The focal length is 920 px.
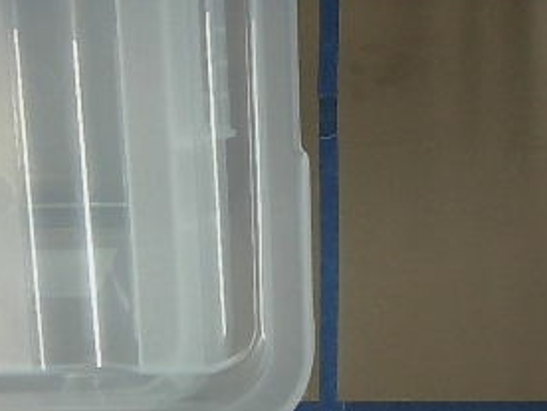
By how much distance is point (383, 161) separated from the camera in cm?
49.3

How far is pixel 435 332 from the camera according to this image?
51.6 centimetres

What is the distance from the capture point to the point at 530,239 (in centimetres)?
50.0

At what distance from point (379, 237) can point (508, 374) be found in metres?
0.108

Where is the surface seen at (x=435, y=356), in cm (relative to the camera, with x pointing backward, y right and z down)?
(-51.9, 9.0, 8.4)

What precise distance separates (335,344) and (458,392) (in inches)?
2.93

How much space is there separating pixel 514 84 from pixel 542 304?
0.406 ft

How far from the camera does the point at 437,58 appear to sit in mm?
478

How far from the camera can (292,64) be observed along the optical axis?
30.7cm

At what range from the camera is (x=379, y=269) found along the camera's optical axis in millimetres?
508

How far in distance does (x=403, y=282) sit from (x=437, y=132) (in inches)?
3.38

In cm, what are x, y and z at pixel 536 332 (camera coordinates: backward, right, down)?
(-51.2, 14.6, 7.0)

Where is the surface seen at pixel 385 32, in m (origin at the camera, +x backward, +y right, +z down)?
(-0.476, 0.059, -0.090)

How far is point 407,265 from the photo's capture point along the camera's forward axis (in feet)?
1.664

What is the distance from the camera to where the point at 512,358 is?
51.7cm

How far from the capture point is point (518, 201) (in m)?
0.495
